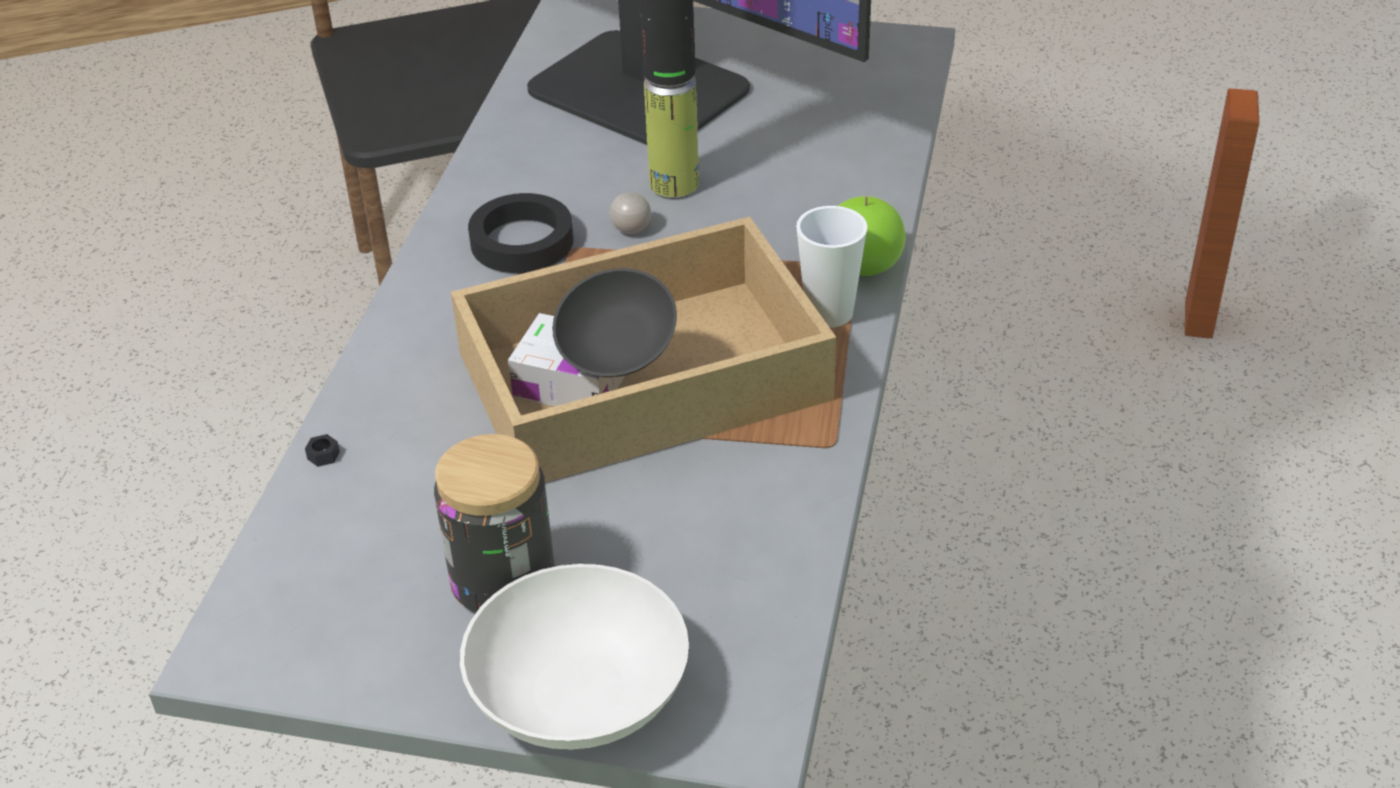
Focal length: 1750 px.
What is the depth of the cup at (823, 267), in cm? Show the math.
Physical size: about 5.5 cm
Opposite edges: (801, 267), (860, 267)
Apparent size = 860 - 801 = 59 px
Distance = focal length * physical size / apparent size = 1750 * 5.5 / 59 = 163.1 cm
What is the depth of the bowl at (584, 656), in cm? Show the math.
Physical size: about 17.3 cm
Opposite edges: (460, 656), (686, 656)
Apparent size = 686 - 460 = 226 px
Distance = focal length * physical size / apparent size = 1750 * 17.3 / 226 = 134.0 cm
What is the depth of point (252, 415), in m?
2.960
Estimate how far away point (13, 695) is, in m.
2.517
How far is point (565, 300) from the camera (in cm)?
158.3
